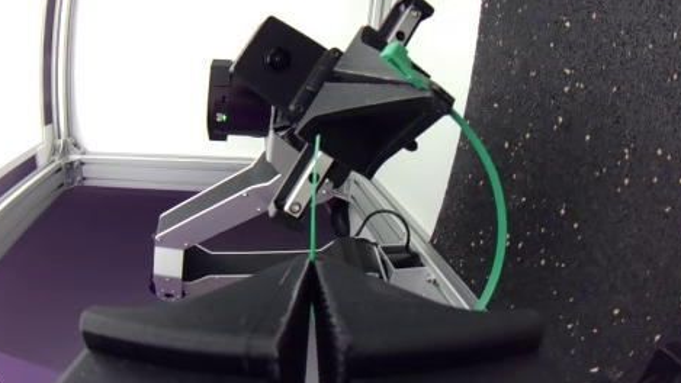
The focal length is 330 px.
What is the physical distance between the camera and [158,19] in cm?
58.4

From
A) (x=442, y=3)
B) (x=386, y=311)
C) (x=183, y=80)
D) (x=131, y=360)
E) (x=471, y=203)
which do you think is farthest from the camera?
(x=183, y=80)

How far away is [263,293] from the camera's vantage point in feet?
0.218

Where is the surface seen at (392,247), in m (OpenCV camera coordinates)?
(0.082, 0.087, 0.506)

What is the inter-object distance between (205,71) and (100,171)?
1.180ft

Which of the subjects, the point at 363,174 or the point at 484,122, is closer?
the point at 363,174

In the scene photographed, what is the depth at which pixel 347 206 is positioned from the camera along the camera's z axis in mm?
922

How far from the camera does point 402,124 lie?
0.471ft

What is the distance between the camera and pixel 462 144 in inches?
17.30

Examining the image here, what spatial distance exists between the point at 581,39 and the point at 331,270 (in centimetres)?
32.6

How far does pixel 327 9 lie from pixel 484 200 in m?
0.560

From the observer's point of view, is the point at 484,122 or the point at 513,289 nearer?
the point at 513,289

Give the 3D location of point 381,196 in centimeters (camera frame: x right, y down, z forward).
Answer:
(8.3, 1.1, 67.1)

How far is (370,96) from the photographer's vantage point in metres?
0.128

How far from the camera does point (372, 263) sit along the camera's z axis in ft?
1.501

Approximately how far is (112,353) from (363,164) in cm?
15.2

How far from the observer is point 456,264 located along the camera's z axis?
1.447 ft

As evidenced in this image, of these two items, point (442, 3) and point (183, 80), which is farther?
point (183, 80)

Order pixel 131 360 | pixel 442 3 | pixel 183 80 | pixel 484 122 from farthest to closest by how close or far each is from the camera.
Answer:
pixel 183 80
pixel 442 3
pixel 484 122
pixel 131 360

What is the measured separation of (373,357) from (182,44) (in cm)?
76.9

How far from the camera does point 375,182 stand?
2.425 feet

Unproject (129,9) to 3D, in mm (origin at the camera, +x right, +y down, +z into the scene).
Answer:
(-472, -412, 551)

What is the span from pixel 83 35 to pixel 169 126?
33.0 centimetres
